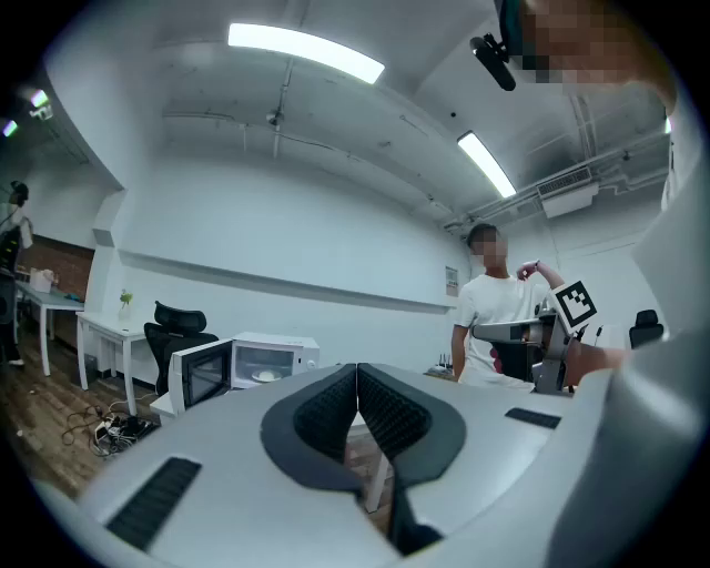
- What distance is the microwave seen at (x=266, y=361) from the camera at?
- Around 3.0 ft.
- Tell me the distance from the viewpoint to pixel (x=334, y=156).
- Close to 6.1 ft.
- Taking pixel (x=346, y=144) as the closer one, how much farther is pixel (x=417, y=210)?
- It's 2.8 ft deeper.
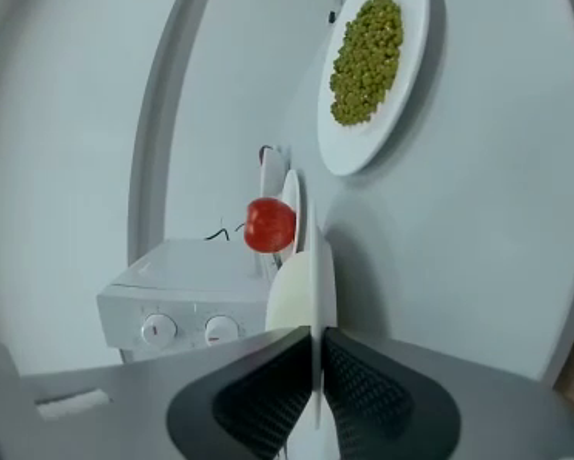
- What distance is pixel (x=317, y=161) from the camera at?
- Around 0.8 ft.
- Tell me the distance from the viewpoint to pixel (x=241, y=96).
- Close to 4.3 ft.
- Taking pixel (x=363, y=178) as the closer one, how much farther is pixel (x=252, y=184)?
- It's 4.0 ft deeper.
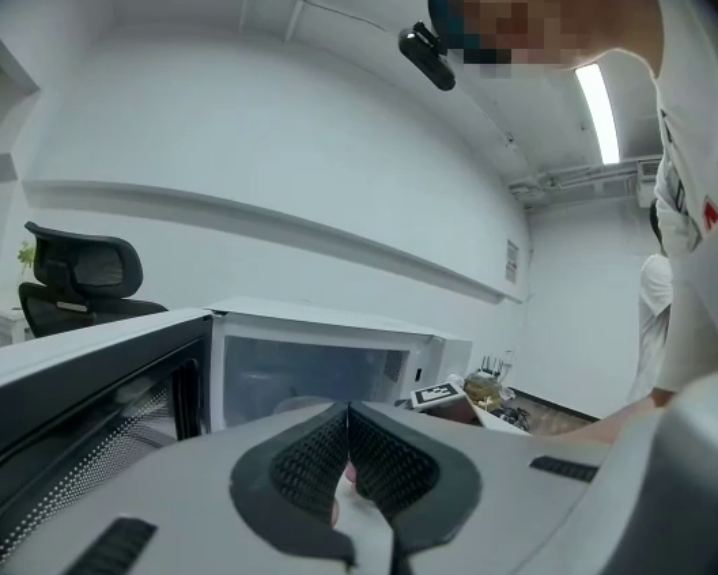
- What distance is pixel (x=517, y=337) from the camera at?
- Around 9.2 ft.
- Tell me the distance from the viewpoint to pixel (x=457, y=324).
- Close to 7.0 ft.
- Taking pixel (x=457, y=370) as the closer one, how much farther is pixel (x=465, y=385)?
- It's 6.3 ft deeper.
